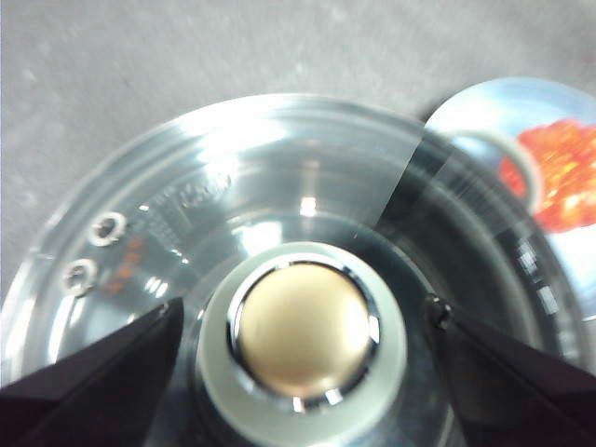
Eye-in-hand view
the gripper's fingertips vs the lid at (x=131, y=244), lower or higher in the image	lower
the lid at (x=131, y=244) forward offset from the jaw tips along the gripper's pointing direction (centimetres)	7.7
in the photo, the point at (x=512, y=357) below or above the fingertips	below
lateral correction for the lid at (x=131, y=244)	left
